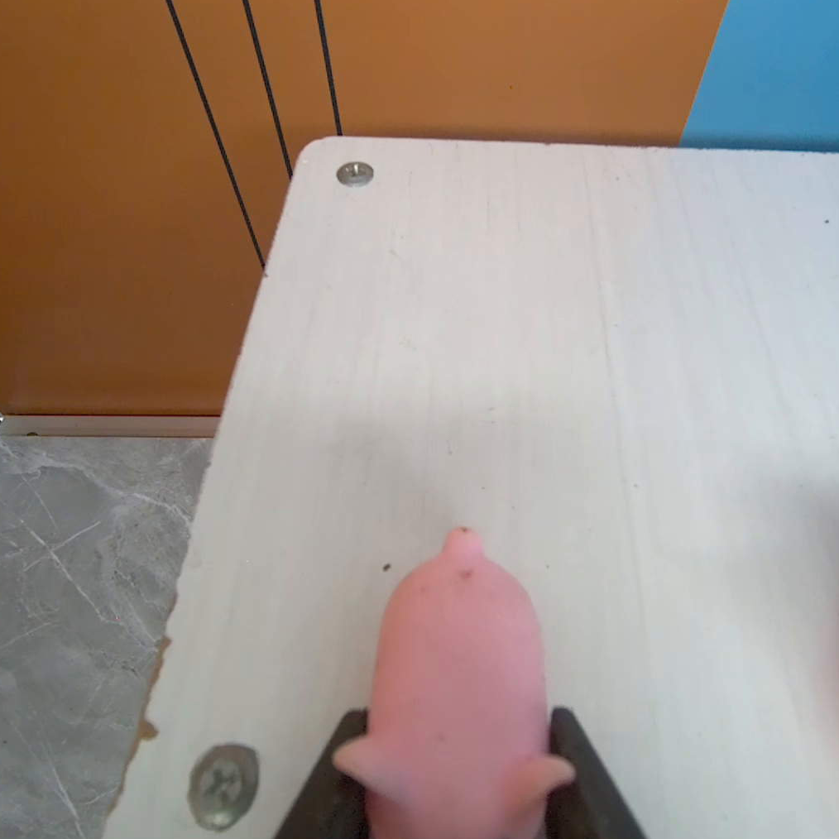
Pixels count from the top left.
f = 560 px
Q: I want to know how far the small pink soft-looking pig seen at 458,769 is from the camera. A rough figure will do.
A: 8 cm
